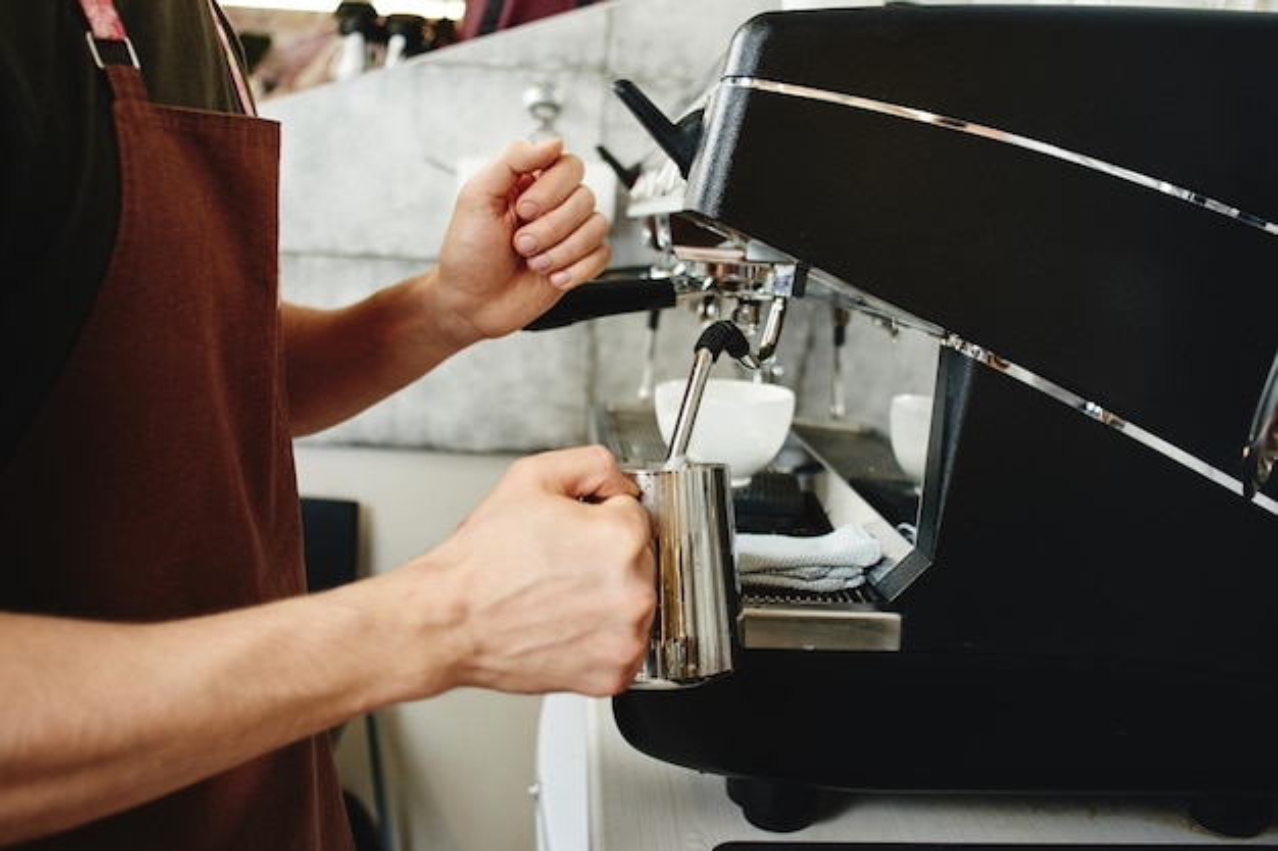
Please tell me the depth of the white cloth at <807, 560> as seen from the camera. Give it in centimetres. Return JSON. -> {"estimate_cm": 92.1}
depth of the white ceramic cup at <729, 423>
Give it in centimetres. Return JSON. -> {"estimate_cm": 111.8}
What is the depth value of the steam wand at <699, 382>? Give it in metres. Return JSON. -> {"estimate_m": 0.821}
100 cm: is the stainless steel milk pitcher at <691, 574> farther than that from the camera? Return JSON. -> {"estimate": false}
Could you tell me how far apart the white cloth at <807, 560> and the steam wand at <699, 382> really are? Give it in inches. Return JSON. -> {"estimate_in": 6.5}
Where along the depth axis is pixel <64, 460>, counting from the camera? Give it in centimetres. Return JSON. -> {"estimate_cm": 77.1}
